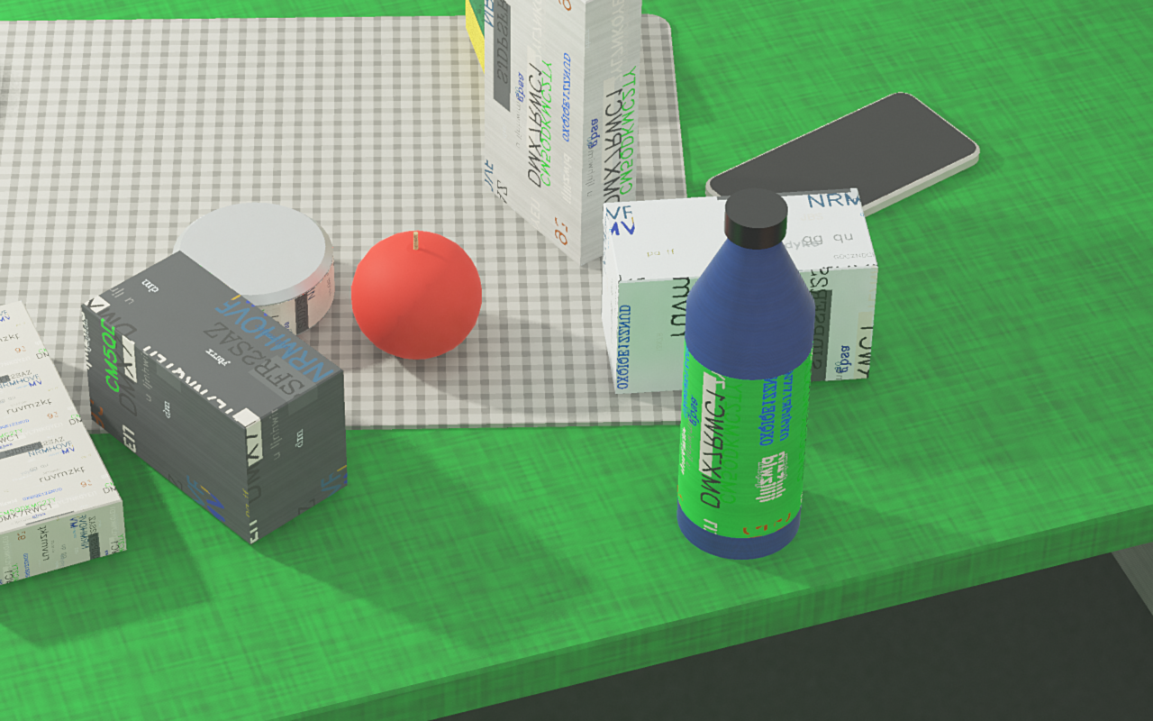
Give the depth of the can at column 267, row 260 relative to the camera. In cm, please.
I'd estimate 204 cm.
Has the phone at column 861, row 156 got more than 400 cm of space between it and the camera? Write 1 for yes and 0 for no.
0
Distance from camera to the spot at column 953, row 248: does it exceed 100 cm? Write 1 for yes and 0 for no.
1
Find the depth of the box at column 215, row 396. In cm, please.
Around 189 cm.
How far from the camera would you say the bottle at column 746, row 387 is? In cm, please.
186 cm.
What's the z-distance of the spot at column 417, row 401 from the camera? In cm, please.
Looks like 201 cm.
